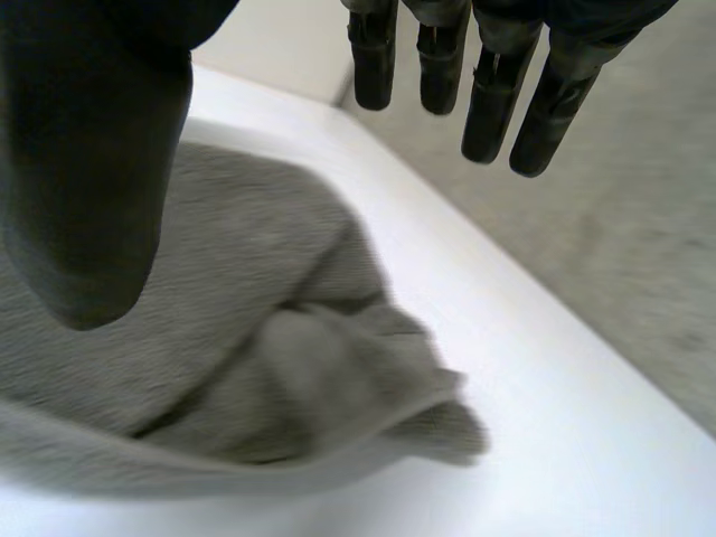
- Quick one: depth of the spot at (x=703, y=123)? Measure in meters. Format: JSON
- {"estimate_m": 0.527}
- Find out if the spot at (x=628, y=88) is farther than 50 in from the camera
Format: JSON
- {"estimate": false}
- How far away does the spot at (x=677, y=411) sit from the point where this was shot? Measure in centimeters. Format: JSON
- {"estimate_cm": 53.9}
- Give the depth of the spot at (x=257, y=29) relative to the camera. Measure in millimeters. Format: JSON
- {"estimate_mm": 794}
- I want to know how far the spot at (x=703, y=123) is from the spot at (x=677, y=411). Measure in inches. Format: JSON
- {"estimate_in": 13.9}
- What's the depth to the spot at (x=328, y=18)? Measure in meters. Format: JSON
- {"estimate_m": 0.846}
